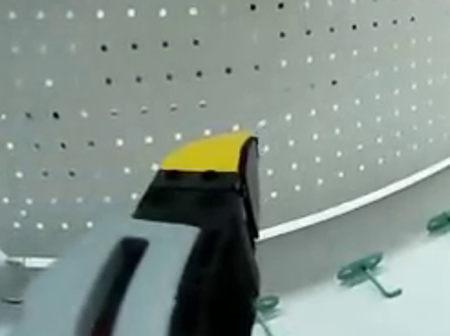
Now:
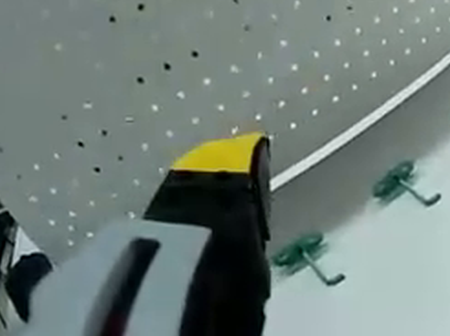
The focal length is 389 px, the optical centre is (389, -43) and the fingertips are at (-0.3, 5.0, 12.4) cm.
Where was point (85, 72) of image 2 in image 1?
[79, 78]
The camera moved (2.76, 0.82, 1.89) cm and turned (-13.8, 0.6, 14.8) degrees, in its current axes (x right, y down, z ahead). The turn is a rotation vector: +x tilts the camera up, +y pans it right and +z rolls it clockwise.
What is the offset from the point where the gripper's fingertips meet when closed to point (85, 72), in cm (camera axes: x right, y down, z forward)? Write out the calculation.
In image 1: (79, 78)
Lens distortion: too large to triangulate
Depth by eye ≈ 21.4 cm
Right of the camera ≈ -22.8 cm
Down from the camera ≈ 8.6 cm
Offset = (right, down, depth) − fingertips = (-22.8, 8.6, 21.4) − (-0.3, 5.0, 12.4) = (-22.5, 3.6, 9.0) cm
If I closed now, would that point be between the fingertips? no
